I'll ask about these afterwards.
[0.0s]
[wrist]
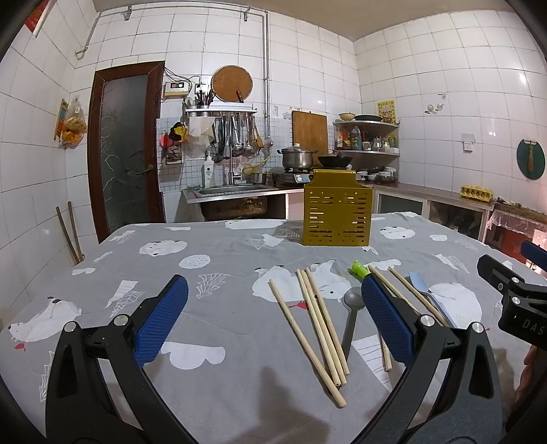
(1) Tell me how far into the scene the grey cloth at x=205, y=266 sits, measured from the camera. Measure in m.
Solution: 0.36
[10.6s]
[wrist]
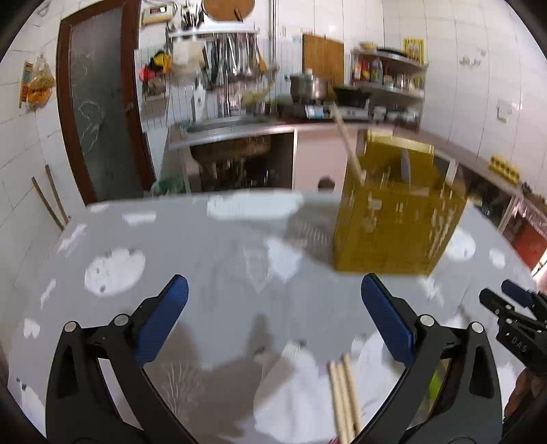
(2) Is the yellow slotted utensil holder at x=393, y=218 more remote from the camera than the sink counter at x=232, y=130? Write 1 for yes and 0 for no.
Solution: 0
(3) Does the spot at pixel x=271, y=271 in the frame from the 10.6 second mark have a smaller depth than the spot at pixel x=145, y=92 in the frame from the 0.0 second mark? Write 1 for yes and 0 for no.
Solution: 1
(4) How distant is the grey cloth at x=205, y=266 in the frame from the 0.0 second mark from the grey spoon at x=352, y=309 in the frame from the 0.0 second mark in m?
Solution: 0.26
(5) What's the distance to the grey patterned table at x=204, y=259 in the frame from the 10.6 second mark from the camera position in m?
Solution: 0.28
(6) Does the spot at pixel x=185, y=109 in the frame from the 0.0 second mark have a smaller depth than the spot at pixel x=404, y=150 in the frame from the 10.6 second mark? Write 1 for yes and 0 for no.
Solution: 0
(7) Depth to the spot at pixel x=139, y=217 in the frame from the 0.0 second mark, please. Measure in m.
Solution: 1.48
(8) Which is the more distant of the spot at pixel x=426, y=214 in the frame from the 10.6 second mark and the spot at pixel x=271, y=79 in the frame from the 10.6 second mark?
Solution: spot at pixel x=271, y=79 in the frame from the 10.6 second mark
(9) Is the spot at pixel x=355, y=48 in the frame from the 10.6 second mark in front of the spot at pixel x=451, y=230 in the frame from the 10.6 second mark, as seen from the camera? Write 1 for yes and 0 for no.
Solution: 0
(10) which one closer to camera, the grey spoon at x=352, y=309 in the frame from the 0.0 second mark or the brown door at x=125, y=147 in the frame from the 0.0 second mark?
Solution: grey spoon
